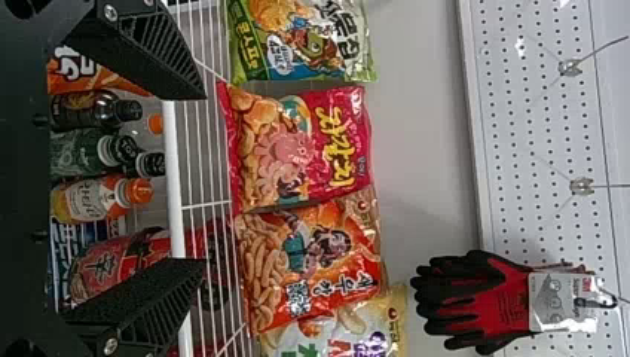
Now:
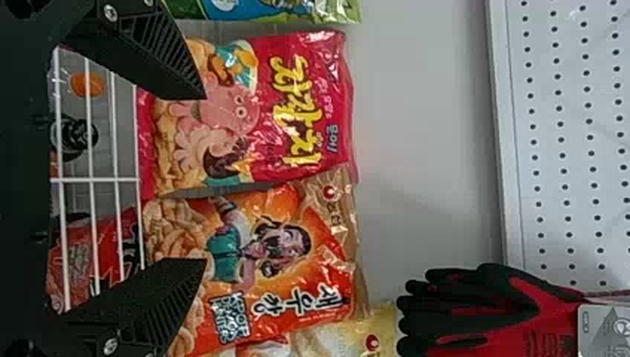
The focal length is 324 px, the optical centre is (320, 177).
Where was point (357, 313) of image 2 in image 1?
[381, 292]
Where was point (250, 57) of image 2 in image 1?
[304, 110]
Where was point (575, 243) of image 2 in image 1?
[526, 235]
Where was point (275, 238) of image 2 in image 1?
[326, 240]
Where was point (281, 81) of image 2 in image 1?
[324, 125]
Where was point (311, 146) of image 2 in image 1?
[348, 173]
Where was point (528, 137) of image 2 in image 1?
[494, 164]
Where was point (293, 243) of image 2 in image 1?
[339, 243]
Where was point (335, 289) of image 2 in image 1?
[368, 274]
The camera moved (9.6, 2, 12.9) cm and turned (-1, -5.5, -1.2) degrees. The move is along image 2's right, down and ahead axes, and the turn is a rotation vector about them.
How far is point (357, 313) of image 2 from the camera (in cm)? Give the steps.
Match in image 1: (381, 292)
Lens distortion: small
Without the rotation = (381, 292) rotated by (1, 5.5, 1.2) degrees = (411, 290)
Disparity in x = 411 - 357 = 54 px
Pixels from centre = 411 - 320 = 91 px
Depth = (focal length * move right - pixels from centre * move ahead) / disparity = (324 * 9.6 - 91 * 12.9) / 54 = (3110.4 - 1173.9) / 54 = 1936.5 / 54 = 35.9 cm
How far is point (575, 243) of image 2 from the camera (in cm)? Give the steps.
Match in image 1: (526, 235)
Lens distortion: small
Without the rotation = (526, 235) rotated by (1, 5.5, 1.2) degrees = (571, 238)
Disparity in y = 238 - 243 = -5 px, too small to triangulate
Estimated depth ≈ 32.4 cm
